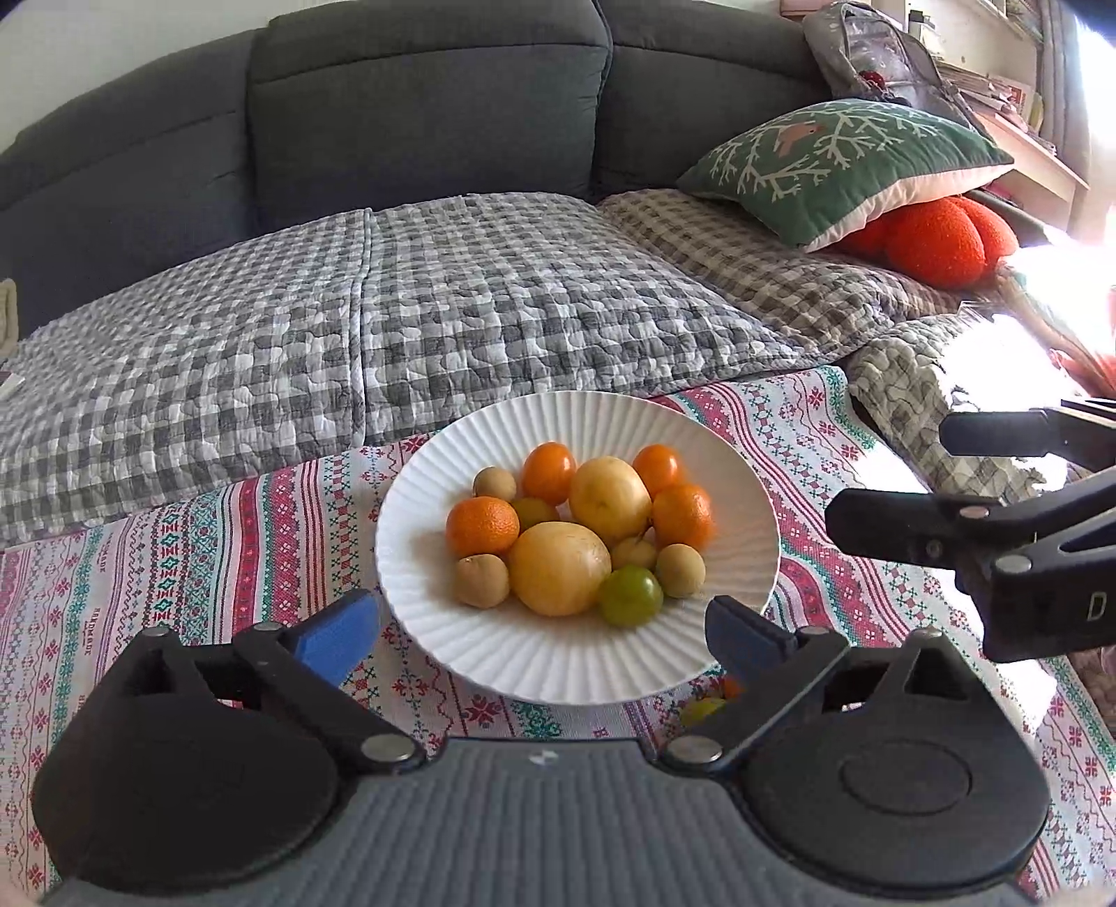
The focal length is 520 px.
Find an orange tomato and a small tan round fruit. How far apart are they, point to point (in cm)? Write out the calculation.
Orange tomato: pixel (548, 467), depth ≈ 29.2 cm
Small tan round fruit: pixel (482, 584), depth ≈ 24.0 cm
Offset across the image ≈ 6.4 cm
Depth offset = 29.2 − 24.0 = 5.2 cm
Straight-line distance = √(offset across the image² + depth offset²) = √(6.4² + 5.2²) = 8.2 cm
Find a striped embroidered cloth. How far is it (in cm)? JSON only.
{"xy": [273, 546], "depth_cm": 29.8}
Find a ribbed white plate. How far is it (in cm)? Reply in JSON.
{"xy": [509, 650], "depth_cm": 22.4}
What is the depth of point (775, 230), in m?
0.48
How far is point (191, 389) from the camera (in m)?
0.33
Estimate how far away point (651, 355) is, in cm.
38.8
